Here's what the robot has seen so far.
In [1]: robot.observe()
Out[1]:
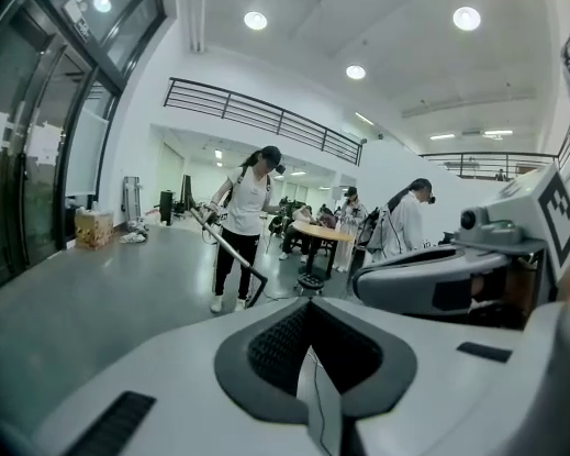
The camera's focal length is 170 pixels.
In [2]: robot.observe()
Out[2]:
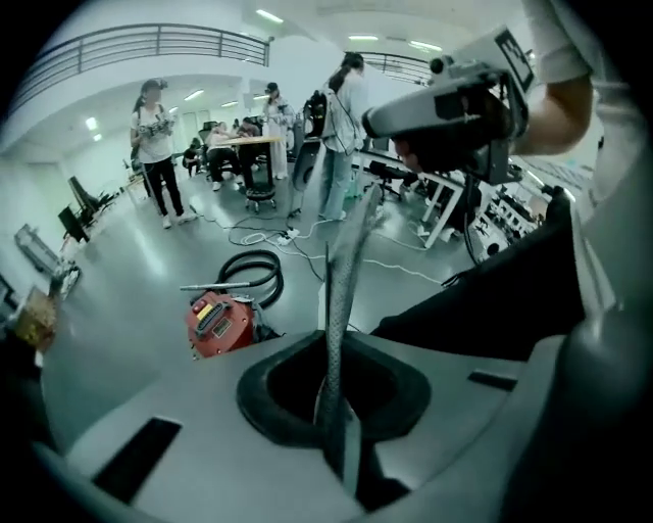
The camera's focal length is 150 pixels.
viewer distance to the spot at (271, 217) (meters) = 1.66
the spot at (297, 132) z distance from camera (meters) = 3.06
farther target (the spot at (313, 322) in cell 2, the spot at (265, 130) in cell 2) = spot at (265, 130) in cell 2
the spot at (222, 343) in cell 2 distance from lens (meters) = 0.37
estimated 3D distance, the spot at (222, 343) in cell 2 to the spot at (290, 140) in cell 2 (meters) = 3.19
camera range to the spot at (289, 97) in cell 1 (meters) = 4.18
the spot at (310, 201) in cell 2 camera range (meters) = 2.02
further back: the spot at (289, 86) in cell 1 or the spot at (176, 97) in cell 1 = spot at (289, 86) in cell 1
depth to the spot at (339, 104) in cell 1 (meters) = 4.90
